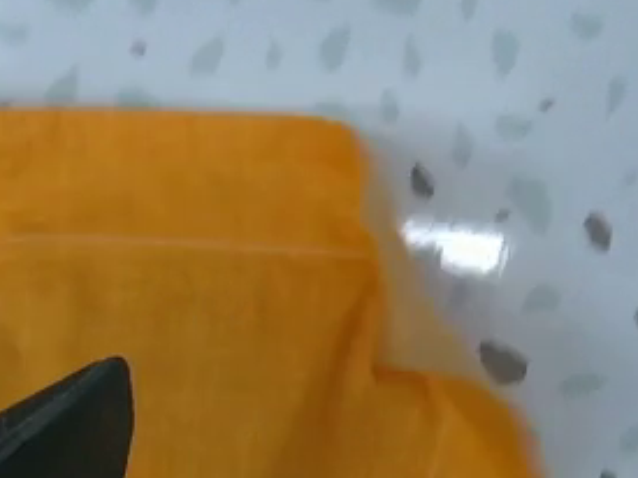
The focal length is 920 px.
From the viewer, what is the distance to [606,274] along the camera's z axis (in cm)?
32.4

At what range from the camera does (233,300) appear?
0.302 metres

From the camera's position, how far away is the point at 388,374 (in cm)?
31.6

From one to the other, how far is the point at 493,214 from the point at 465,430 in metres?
0.077

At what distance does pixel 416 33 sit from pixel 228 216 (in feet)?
0.305

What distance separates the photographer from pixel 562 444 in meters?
0.324

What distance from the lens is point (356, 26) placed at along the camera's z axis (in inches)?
12.79

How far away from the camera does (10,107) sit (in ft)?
1.046

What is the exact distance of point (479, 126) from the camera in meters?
0.324

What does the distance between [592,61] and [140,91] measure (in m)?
0.161

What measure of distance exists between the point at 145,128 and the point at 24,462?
218 mm

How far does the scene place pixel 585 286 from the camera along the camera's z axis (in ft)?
1.062

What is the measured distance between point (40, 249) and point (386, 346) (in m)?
0.120

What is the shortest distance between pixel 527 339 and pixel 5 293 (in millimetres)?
178

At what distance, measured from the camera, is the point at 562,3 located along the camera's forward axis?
324 millimetres

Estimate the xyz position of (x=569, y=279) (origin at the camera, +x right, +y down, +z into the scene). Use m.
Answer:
(0.091, 0.015, 0.324)

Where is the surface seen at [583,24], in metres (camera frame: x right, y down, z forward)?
(0.095, -0.077, 0.324)

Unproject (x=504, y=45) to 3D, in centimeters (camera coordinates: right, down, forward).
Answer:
(6.6, -6.9, 32.4)
